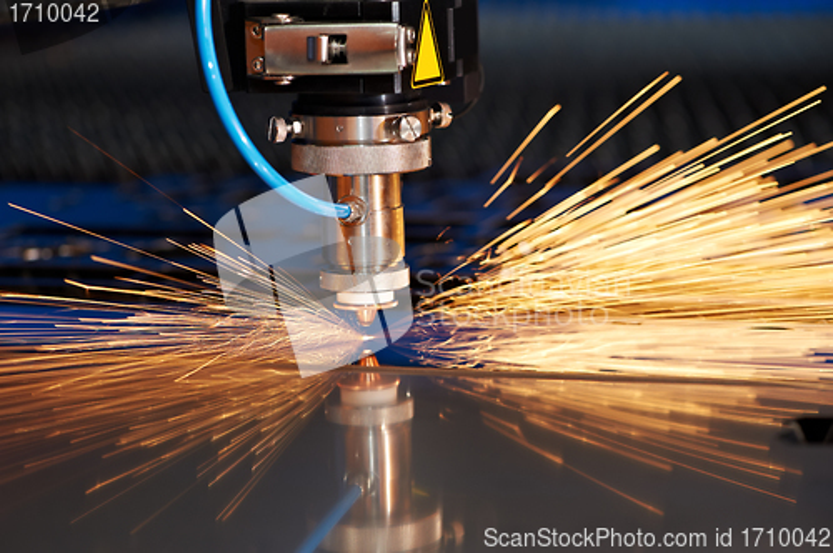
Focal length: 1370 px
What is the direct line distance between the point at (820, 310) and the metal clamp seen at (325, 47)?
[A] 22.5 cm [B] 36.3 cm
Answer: B
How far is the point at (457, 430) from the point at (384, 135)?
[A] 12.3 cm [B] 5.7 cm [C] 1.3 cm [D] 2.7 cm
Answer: A
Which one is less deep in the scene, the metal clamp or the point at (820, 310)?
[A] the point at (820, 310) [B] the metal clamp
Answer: B
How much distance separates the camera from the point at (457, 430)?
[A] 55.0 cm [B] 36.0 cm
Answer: A
